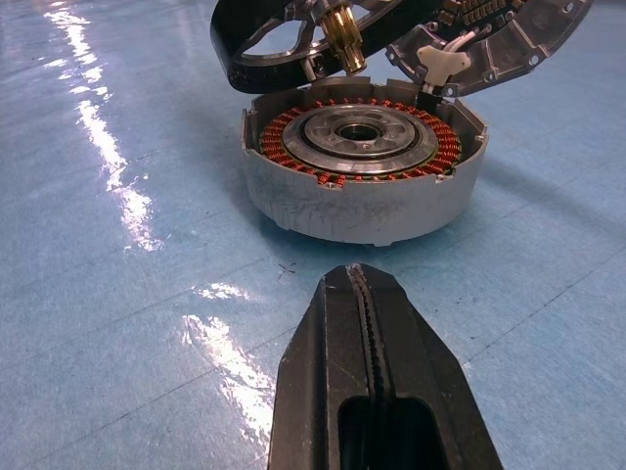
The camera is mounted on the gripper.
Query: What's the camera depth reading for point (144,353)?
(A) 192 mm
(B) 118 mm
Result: B
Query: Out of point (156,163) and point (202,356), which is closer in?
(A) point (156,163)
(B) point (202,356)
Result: B
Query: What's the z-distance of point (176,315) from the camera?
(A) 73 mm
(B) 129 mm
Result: B
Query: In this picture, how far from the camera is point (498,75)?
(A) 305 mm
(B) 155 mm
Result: B
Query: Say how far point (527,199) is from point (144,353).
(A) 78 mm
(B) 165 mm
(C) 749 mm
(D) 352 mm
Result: B
